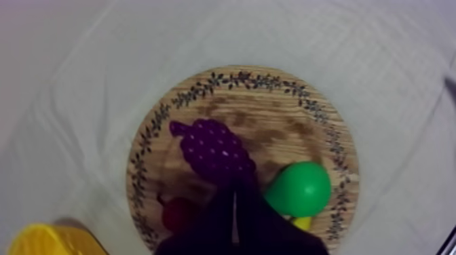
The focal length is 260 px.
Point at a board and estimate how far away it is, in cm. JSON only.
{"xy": [271, 95], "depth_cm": 35.1}
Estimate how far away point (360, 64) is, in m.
0.348
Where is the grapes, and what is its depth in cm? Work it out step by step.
Pixel: (214, 149)
Edge pixels: (190, 165), (237, 137)
Size in pixels = sqrt((237 - 190)^2 + (165 - 137)^2) = 55 px
Actual size ≈ 6.7 cm
Depth = focal length * actual size / size in pixels = 260 * 6.7 / 55 = 31.7 cm
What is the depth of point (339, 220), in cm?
31.6
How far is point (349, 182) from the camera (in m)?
0.320
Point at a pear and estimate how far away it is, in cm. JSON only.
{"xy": [299, 188], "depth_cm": 28.3}
